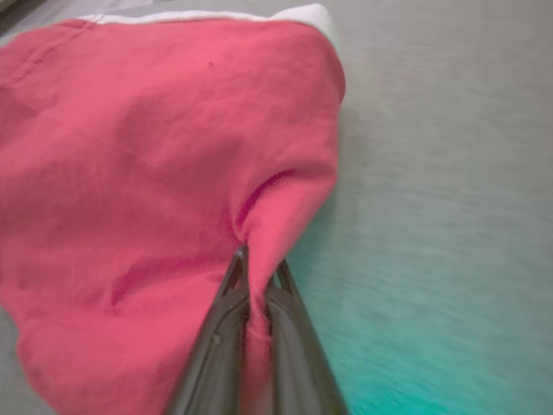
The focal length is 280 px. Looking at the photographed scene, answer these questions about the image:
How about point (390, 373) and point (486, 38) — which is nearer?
point (390, 373)

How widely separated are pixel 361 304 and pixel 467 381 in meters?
0.04

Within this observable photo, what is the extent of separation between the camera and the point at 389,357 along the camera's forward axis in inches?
3.68

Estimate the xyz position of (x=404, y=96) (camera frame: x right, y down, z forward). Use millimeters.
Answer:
(66, -57, 156)

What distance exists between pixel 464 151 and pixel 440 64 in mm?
65

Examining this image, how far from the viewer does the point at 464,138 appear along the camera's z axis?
135mm

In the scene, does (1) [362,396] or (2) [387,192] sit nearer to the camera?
(1) [362,396]

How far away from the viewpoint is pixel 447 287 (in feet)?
0.33

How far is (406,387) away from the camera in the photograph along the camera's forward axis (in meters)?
0.09

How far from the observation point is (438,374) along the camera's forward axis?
0.09m

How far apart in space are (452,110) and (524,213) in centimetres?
6.0

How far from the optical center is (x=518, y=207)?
11.4cm

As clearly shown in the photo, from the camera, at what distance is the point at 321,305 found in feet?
0.34

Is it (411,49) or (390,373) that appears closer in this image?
(390,373)

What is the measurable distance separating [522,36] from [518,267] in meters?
0.15

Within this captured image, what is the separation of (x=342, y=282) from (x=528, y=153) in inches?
3.87

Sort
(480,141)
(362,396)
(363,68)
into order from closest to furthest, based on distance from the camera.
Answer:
(362,396)
(480,141)
(363,68)

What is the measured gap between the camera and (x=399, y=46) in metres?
0.18

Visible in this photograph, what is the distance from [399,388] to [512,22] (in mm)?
226

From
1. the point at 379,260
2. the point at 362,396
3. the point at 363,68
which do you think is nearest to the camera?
the point at 362,396

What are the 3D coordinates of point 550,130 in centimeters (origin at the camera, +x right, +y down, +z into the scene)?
(12.1, -3.4, 13.2)

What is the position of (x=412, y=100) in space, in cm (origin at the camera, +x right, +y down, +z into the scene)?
(6.8, -5.4, 15.3)

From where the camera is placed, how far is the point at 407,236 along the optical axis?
0.11 meters
